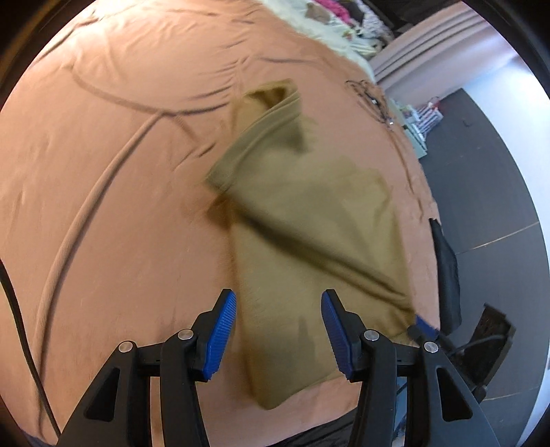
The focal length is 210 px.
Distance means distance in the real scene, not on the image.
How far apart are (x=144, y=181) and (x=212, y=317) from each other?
4.64 inches

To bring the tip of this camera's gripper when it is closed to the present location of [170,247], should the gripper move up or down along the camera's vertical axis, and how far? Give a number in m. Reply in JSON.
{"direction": "up", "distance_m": 0.029}

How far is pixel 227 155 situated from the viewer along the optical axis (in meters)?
0.17

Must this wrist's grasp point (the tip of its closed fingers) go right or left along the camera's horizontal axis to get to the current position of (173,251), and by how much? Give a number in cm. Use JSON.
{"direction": "left", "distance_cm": 7.1}

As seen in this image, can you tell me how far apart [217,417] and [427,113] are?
208.0 centimetres

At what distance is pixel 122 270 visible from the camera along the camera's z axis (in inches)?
4.35

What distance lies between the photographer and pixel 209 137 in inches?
7.21

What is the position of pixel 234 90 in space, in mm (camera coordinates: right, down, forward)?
(-55, -199, 229)

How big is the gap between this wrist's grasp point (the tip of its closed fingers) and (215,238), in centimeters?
6.3

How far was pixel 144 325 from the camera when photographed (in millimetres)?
108

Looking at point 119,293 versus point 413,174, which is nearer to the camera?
point 119,293

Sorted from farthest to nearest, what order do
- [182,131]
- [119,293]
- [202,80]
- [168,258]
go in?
[202,80] → [182,131] → [168,258] → [119,293]

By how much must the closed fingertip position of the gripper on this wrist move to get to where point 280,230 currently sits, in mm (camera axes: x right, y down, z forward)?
(5, -42, 51)

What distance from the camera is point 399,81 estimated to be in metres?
1.13

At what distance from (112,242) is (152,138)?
0.321 ft

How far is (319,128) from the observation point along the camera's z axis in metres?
0.31

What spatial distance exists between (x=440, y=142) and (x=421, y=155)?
0.23m

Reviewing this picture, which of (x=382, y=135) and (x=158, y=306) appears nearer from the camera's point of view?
(x=158, y=306)

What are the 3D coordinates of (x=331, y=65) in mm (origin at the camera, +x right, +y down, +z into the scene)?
(195, -603, 533)

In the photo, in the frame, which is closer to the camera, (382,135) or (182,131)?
(182,131)

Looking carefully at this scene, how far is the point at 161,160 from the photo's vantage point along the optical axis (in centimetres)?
14.8

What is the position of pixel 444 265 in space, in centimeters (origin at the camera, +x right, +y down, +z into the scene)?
(53.1, 8.3, 50.8)

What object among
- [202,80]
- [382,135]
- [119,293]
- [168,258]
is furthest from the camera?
[382,135]

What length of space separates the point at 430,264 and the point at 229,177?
0.55 meters

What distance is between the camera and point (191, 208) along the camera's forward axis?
0.15 m

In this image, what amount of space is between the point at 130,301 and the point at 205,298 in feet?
0.17

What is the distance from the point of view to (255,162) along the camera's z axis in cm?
18.7
